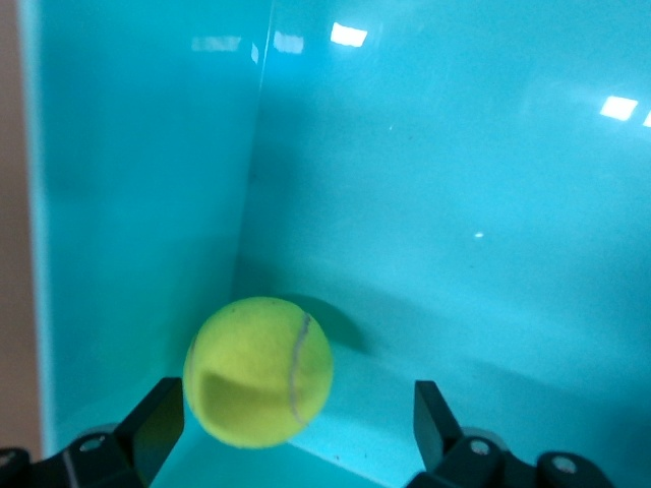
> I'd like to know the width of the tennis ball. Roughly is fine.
6 cm
